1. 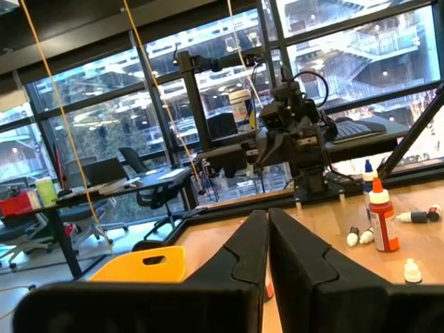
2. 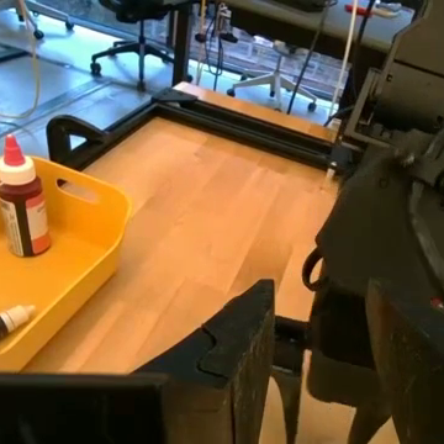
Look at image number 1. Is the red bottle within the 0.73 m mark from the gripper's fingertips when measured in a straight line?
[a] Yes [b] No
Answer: a
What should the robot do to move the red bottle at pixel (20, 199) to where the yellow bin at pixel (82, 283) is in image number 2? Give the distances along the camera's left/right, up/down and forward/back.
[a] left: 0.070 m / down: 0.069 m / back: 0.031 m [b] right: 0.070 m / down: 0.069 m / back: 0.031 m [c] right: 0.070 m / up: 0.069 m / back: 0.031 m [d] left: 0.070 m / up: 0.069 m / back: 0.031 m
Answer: b
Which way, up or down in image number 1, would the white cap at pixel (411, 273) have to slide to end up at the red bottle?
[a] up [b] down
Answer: a
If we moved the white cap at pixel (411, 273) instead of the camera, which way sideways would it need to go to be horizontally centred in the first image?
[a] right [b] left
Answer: b
